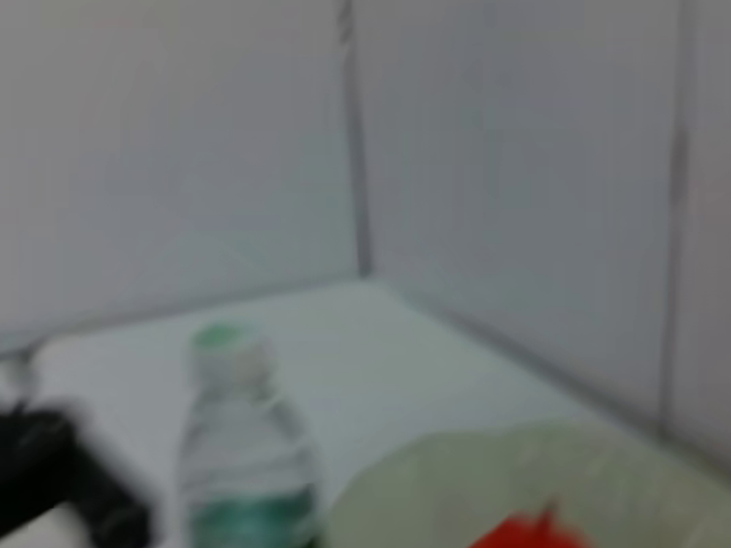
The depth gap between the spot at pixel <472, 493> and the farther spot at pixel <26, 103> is 26.7 centimeters.
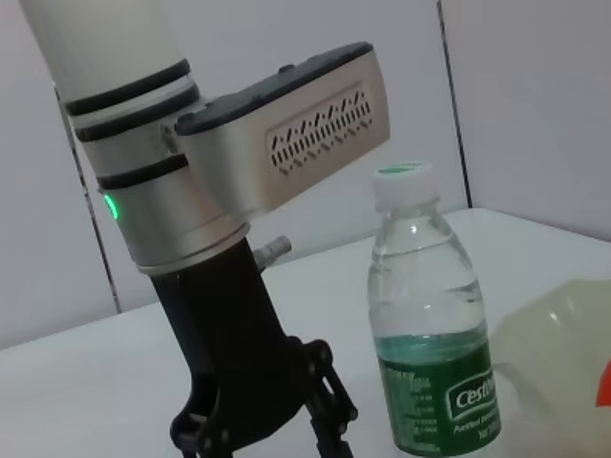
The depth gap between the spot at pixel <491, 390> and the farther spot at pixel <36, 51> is 38.5 centimeters.
